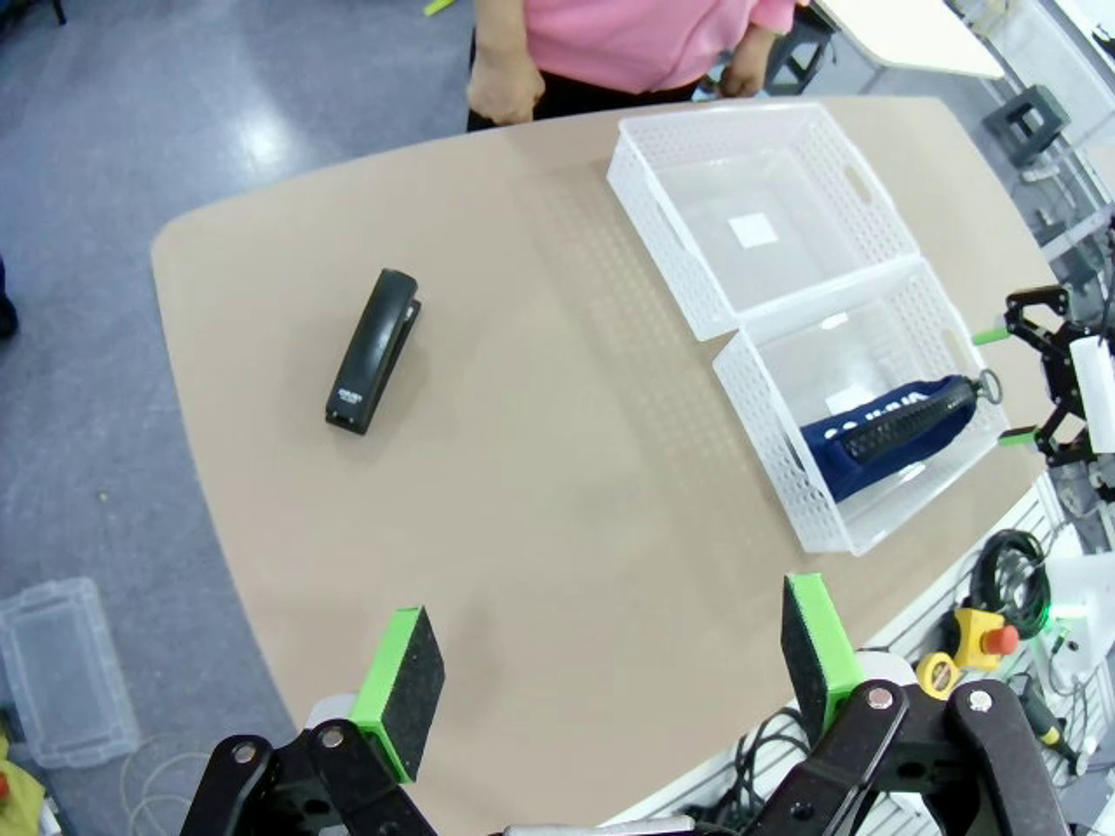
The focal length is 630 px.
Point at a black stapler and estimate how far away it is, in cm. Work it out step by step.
Pixel: (371, 347)
Endpoints: (340, 426), (407, 275)
Size in pixels = sqrt((407 - 340)**2 + (426 - 275)**2) = 165 px
Actual size ~ 12.0 cm
Distance = focal length * actual size / size in pixels = 630 * 12.0 / 165 = 45.8 cm
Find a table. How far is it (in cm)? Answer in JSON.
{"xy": [574, 505], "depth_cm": 49.0}
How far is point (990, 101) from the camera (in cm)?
271.0
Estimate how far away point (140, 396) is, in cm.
124.1
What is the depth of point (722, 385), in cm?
55.8
